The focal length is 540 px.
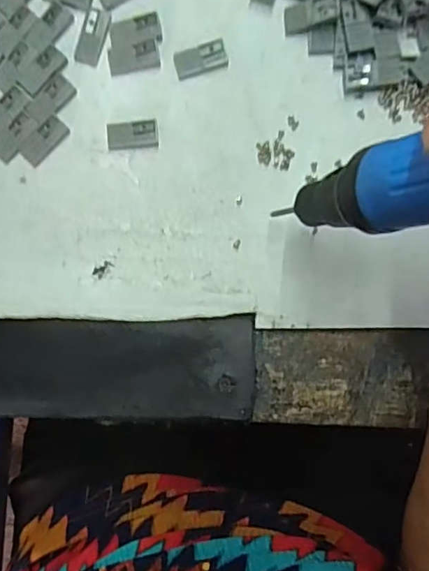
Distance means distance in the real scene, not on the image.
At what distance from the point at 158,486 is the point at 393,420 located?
16.7cm

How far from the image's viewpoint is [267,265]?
0.982 ft

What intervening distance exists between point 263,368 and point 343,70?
165mm

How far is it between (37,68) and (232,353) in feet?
0.62

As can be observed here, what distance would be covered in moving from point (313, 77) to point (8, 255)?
19.1 cm

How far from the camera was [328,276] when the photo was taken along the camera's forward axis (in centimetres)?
29.6

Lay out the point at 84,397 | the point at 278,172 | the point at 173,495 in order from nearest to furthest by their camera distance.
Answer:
the point at 84,397
the point at 278,172
the point at 173,495

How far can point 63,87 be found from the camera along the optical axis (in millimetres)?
309

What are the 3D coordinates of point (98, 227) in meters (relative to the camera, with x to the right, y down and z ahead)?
(-0.065, -0.031, 0.302)

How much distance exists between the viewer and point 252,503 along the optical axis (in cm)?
34.4

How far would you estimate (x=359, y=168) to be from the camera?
8.34 inches

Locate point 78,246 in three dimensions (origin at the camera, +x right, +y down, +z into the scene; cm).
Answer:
(-7.6, -2.1, 29.9)

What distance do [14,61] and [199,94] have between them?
10.3 cm

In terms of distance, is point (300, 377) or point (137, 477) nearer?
point (300, 377)

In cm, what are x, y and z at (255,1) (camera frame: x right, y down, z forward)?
(2.0, -15.0, 32.0)

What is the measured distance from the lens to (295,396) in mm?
294

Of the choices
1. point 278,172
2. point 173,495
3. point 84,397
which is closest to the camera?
point 84,397

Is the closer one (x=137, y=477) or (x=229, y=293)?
(x=229, y=293)

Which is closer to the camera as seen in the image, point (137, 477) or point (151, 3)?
point (151, 3)

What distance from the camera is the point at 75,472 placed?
0.38m

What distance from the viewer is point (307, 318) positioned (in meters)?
0.29

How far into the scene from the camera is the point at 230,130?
0.31 metres

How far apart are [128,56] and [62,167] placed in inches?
2.73
